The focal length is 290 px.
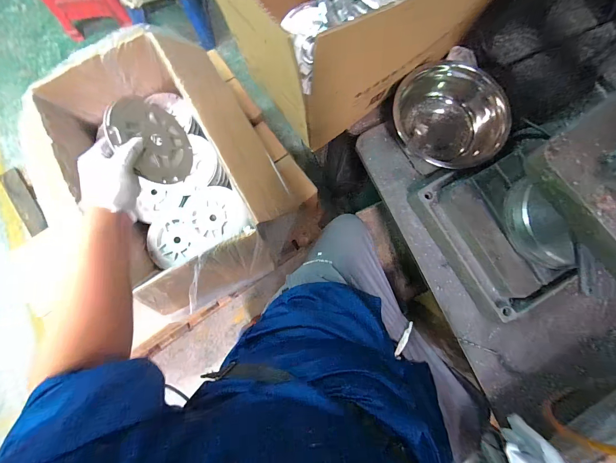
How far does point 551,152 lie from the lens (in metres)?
0.311

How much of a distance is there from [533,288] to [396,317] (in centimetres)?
25.4

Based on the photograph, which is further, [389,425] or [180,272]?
[180,272]

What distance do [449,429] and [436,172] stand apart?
497 millimetres

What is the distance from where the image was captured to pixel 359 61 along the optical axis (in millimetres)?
665

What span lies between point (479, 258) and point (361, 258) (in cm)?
22.8

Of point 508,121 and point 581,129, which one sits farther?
point 508,121

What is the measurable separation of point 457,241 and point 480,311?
14.9cm

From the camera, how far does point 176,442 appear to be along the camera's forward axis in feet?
0.581

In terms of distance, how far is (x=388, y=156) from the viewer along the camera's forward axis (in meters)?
0.638

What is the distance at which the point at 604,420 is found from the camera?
0.474 meters

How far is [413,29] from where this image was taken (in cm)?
58.4

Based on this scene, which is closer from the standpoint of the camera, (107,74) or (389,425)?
(389,425)

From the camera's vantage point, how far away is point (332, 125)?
771mm

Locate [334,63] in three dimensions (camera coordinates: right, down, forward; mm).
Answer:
(62, -396, 677)

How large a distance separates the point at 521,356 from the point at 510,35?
75.4 centimetres

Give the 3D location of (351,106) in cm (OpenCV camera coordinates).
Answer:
(11.1, -31.9, 73.4)

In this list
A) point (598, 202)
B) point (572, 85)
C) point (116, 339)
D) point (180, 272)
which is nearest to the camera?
point (598, 202)

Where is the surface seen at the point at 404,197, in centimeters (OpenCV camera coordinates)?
(20.9, -7.4, 62.2)

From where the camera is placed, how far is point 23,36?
1378 millimetres

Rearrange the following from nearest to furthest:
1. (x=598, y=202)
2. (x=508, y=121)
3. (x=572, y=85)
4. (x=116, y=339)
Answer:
(x=598, y=202) → (x=116, y=339) → (x=508, y=121) → (x=572, y=85)

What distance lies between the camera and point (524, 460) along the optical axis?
1.034ft

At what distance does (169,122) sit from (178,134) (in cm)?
2.2
